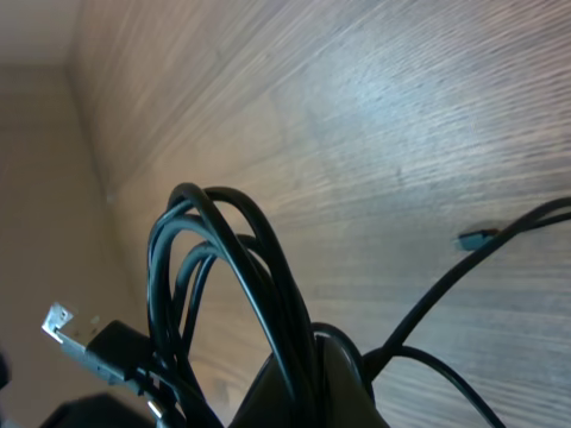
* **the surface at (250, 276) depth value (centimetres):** 8.1
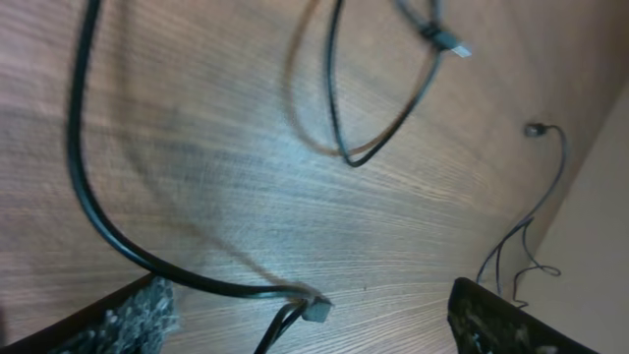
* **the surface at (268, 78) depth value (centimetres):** 13.2
